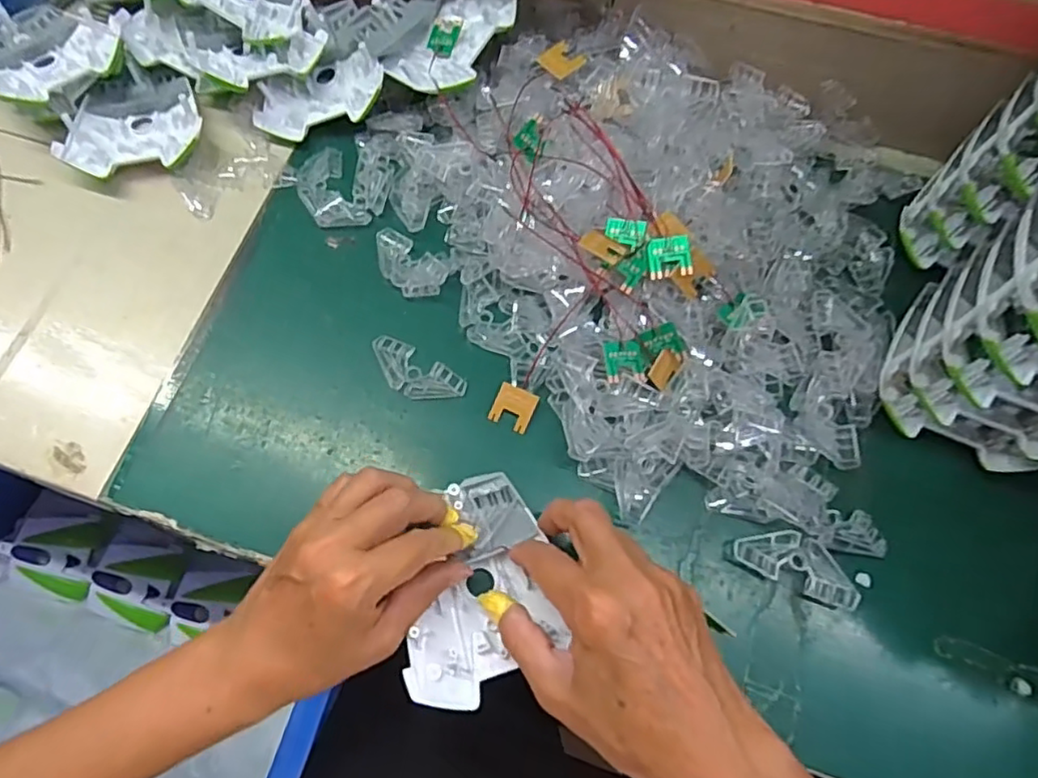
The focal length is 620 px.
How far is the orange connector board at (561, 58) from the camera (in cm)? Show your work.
Opposite edges: (546, 49), (575, 72)
Physical size ≈ 2.6 cm
Apparent size = √((575 - 546)² + (72 - 49)²) = 37 px
Distance = focal length × physical size / apparent size = 620 × 2.6 / 37 = 43.6 cm
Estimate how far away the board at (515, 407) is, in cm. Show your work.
Opposite edges: (531, 391), (513, 431)
Physical size ≈ 2.7 cm
Apparent size = √((531 - 513)² + (431 - 391)²) = 44 px
Distance = focal length × physical size / apparent size = 620 × 2.7 / 44 = 38.0 cm
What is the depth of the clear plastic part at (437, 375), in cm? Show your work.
Opposite edges: (371, 342), (464, 395)
Physical size ≈ 6.9 cm
Apparent size = √((464 - 371)² + (395 - 342)²) = 107 px
Distance = focal length × physical size / apparent size = 620 × 6.9 / 107 = 40.0 cm
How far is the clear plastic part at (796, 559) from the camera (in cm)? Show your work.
Opposite edges: (733, 540), (859, 603)
Physical size ≈ 8.0 cm
Apparent size = √((859 - 733)² + (603 - 540)²) = 141 px
Distance = focal length × physical size / apparent size = 620 × 8.0 / 141 = 35.2 cm
